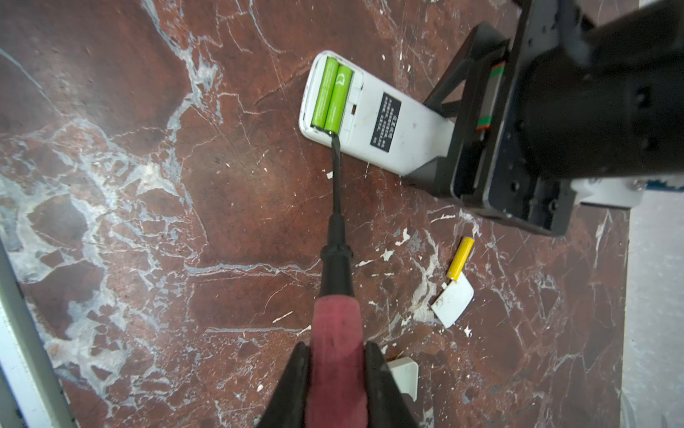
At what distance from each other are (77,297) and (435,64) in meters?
0.30

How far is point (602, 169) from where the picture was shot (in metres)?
0.09

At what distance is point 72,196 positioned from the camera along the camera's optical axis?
0.13m

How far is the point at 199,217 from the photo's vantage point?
15.1 cm

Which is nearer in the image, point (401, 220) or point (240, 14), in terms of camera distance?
point (240, 14)

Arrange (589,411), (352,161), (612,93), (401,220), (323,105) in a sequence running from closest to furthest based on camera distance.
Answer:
1. (612,93)
2. (323,105)
3. (352,161)
4. (401,220)
5. (589,411)

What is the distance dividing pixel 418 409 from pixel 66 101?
1.148ft

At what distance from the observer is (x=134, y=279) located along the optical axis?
14.1 cm

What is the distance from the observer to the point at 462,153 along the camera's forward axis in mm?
123

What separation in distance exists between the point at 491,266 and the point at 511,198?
0.20 meters

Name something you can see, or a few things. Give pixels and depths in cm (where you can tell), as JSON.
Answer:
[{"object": "small white cover", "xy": [453, 301], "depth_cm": 24.5}, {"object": "screwdriver", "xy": [335, 259]}]

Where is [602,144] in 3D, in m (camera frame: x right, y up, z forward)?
(0.097, 0.024, 0.087)

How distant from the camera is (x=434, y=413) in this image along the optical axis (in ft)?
0.84

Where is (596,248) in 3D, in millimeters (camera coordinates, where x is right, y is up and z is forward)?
(403, -46, 368)

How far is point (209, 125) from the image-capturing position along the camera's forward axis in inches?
5.86

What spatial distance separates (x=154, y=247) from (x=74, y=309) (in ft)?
0.16

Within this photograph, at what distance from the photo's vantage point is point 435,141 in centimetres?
19.9

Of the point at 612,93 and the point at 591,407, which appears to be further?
the point at 591,407
